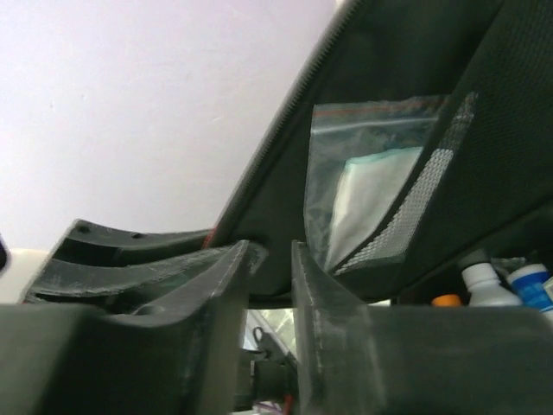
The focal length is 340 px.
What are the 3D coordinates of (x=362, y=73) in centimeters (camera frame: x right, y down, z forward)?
(3.4, -5.6, 14.4)

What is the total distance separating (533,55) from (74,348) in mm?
195

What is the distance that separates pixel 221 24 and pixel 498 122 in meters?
0.632

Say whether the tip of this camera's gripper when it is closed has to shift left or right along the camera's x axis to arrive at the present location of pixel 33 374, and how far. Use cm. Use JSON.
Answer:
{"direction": "left", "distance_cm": 1.7}

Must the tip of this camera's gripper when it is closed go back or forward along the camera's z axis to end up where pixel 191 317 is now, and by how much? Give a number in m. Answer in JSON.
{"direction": "back", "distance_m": 0.083}

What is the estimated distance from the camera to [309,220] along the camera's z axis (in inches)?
7.64

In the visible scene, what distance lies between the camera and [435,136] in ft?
0.565

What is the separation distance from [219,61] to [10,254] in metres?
0.582

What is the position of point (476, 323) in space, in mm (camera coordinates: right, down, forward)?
(19, 11, 33)

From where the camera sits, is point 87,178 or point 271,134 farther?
point 87,178

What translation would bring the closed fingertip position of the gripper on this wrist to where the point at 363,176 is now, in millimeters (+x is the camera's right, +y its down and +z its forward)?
(47, -33, 27)

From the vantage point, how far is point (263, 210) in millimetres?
185

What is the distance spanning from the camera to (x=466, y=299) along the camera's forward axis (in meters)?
0.342

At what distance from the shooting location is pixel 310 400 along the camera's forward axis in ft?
0.228

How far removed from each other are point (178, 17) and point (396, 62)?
61.9cm

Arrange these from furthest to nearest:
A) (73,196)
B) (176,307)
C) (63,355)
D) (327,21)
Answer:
(327,21), (73,196), (176,307), (63,355)

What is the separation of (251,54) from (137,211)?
15.73 inches

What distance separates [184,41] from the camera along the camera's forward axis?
648 millimetres

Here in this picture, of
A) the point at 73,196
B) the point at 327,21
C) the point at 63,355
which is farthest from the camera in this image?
the point at 327,21

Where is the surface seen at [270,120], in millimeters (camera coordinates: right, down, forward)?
(-30, -191, 763)

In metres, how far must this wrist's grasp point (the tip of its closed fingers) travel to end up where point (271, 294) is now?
0.101

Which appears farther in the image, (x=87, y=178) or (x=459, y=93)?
(x=87, y=178)

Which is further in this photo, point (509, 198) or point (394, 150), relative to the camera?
point (509, 198)

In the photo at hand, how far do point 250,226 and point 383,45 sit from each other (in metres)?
0.111

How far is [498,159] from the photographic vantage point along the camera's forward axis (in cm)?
19.7

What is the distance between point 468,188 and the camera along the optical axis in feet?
0.702

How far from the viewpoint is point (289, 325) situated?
0.623m
